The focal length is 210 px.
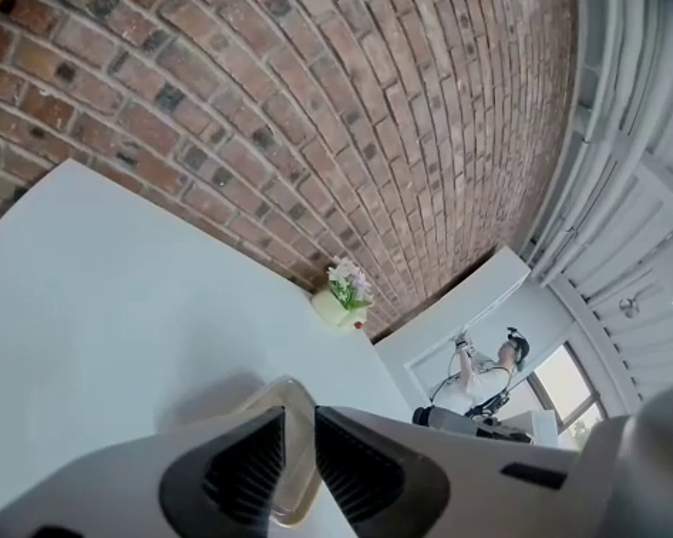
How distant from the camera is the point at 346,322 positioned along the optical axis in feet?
2.40

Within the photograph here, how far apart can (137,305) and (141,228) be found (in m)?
0.15

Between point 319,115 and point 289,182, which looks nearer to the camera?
point 319,115

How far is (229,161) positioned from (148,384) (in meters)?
0.39

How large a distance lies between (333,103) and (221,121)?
0.21 metres

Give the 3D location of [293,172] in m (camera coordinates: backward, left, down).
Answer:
(-0.447, 0.087, -0.209)

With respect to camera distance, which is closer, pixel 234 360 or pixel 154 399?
pixel 154 399

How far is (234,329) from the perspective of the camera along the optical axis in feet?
0.95

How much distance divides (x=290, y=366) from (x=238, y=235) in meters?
0.32

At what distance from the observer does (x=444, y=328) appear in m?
1.36

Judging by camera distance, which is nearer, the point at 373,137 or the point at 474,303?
the point at 373,137

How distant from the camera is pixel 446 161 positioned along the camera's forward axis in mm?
644

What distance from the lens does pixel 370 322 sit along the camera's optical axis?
1290 mm

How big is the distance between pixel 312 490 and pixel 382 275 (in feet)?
2.79

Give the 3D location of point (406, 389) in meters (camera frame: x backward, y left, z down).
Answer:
(-1.298, -0.494, 0.797)

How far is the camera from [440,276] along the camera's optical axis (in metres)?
1.33

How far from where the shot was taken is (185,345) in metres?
0.20

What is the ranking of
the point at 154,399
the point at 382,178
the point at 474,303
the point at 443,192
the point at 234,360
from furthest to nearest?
the point at 474,303 → the point at 443,192 → the point at 382,178 → the point at 234,360 → the point at 154,399

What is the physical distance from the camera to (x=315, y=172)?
0.47 meters

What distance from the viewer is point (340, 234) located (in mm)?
649

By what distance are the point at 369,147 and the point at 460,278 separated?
1.43 m

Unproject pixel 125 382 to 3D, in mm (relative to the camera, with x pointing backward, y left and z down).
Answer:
(-113, 176, 90)

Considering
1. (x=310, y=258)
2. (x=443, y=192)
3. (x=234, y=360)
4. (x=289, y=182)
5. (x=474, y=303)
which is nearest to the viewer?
(x=234, y=360)
